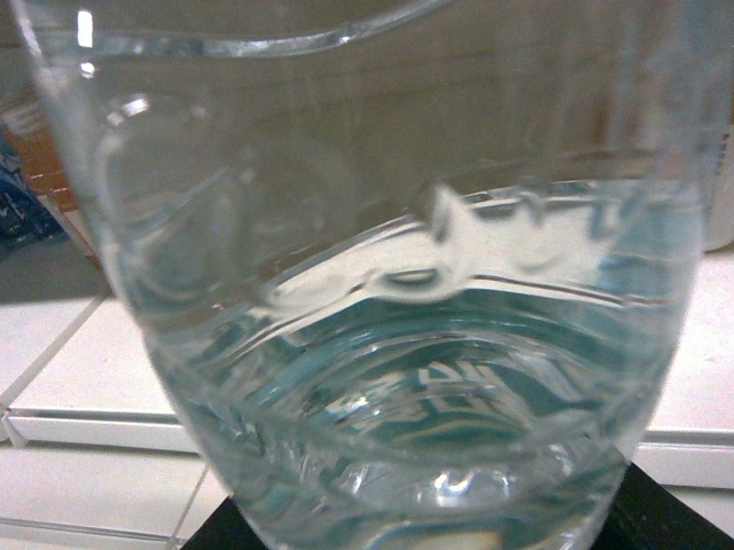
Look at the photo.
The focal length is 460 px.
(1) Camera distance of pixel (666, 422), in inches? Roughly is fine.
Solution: 9 in, roughly.
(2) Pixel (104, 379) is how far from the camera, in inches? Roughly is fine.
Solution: Estimated at 15 in.
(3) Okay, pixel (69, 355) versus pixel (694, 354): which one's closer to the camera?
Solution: Pixel (694, 354).
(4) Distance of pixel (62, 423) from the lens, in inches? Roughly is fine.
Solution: Roughly 15 in.
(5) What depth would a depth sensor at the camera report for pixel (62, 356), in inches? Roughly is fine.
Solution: The camera is 17 in from pixel (62, 356).
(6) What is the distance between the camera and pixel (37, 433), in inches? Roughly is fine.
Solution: About 15 in from the camera.
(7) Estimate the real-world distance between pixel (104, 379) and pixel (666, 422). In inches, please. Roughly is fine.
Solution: Approximately 16 in.
